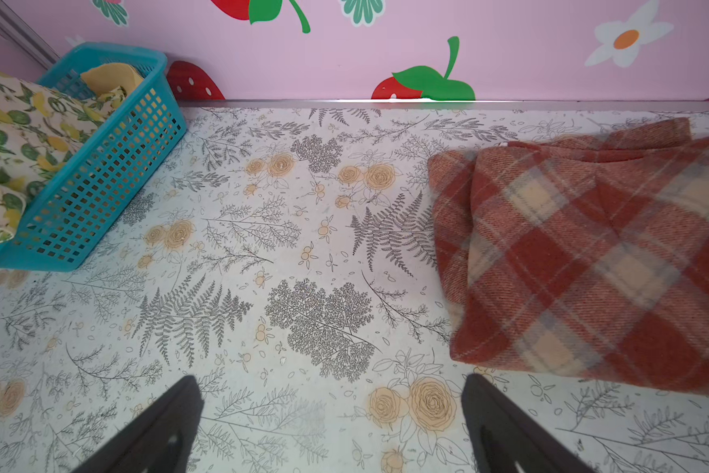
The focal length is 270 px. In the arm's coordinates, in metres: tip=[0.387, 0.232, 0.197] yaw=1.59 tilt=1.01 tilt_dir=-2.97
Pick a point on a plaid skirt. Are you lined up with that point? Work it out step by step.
Plaid skirt: pixel (578, 252)
Where the gripper would land if lowered straight down: (374, 400)
Error right in the picture ≈ 0.186 m
Error up in the picture ≈ 0.101 m
Picture right, in the arm's axes = (cos(yaw), sin(yaw)) = (cos(1.59), sin(1.59)) = (-0.019, 1.000)
Picture up, in the arm's axes = (-sin(yaw), cos(yaw)) = (-1.000, -0.019)
Move = error right × picture right + error up × picture up = 0.186 × (-0.019, 1.000) + 0.101 × (-1.000, -0.019) = (-0.105, 0.184) m
New position = tip + move = (0.387, 0.232) + (-0.105, 0.184) = (0.282, 0.416) m
Distance to move = √((-0.105)² + 0.184²) = 0.212 m
Lined up (within 0.02 m)? 0.212 ≥ 0.02, so no
